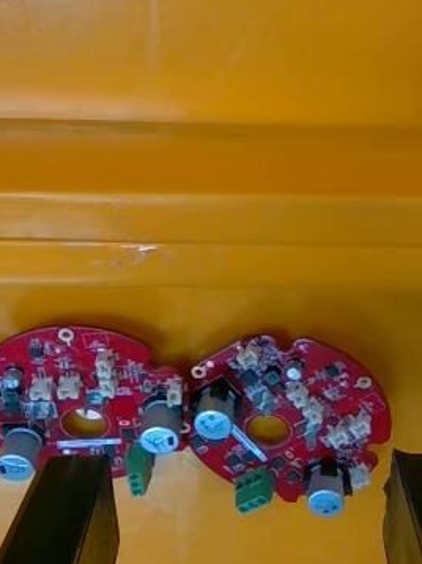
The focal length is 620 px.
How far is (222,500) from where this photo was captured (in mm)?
313

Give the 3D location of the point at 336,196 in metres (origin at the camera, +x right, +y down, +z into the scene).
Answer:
(0.036, -0.024, 0.173)

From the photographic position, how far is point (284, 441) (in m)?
0.286

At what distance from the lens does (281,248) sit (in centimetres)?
18.1

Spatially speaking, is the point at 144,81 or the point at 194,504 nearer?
the point at 144,81

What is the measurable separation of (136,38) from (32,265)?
0.090m

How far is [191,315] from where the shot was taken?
26.6 cm

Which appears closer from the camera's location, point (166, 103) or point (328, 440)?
point (166, 103)

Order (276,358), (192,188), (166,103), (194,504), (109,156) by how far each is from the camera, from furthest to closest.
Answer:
(194,504), (276,358), (166,103), (109,156), (192,188)

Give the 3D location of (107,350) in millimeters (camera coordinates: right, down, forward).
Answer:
(-41, 26, 258)

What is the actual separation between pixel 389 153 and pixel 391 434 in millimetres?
141

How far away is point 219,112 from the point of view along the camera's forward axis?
0.742ft

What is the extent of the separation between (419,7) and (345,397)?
0.526 ft

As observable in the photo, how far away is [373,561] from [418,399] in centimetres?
10.0

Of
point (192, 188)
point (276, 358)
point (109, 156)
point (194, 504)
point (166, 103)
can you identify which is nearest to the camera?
point (192, 188)

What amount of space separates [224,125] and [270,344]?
0.092m

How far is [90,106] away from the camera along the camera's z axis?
0.744 feet

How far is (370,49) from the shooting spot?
0.213 metres

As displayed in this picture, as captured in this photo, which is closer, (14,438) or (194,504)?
(14,438)

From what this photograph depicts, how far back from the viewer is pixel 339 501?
0.280 meters

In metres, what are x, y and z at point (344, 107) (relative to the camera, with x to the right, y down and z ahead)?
(0.050, -0.065, 0.223)

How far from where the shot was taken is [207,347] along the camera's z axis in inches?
10.73

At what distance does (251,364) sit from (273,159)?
0.098 metres
